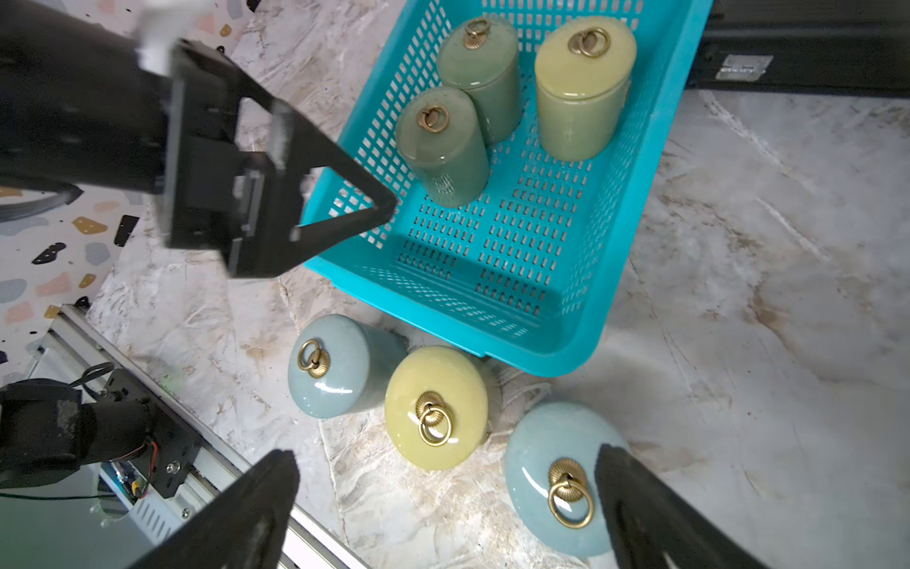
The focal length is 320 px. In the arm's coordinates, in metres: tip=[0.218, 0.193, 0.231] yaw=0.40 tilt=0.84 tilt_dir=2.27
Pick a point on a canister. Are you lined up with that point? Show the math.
Canister: at (586, 56)
Where the gripper would land, going straight down: (511, 428)
Error right in the picture ≈ 0.077 m
Error up in the picture ≈ 0.259 m
Picture right, in the arm's axes = (cos(yaw), sin(yaw)) = (cos(0.40), sin(0.40)) = (0.921, 0.389)
Picture up, in the arm's axes = (-sin(yaw), cos(yaw)) = (-0.389, 0.921)
Move = error right × picture right + error up × picture up = 0.077 × (0.921, 0.389) + 0.259 × (-0.389, 0.921) = (-0.030, 0.268) m
New position = tip + move = (0.218, 0.193) + (-0.030, 0.268) = (0.188, 0.461) m
Length of the move = √((-0.030)² + 0.268²) = 0.270 m
Lined up (within 0.02 m)? 0.270 ≥ 0.02, so no
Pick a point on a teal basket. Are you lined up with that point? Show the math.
Teal basket: at (500, 273)
Where the gripper would land, going straight down: (511, 428)
Error right in the picture ≈ -0.014 m
Error up in the picture ≈ 0.131 m
Picture right, in the arm's axes = (cos(yaw), sin(yaw)) = (cos(0.40), sin(0.40)) = (0.921, 0.389)
Picture up, in the arm's axes = (-sin(yaw), cos(yaw)) = (-0.389, 0.921)
Move = error right × picture right + error up × picture up = -0.014 × (0.921, 0.389) + 0.131 × (-0.389, 0.921) = (-0.064, 0.115) m
New position = tip + move = (0.218, 0.193) + (-0.064, 0.115) = (0.154, 0.308) m
Length of the move = √((-0.064)² + 0.115²) = 0.132 m
Lined up (within 0.02 m)? 0.132 ≥ 0.02, so no
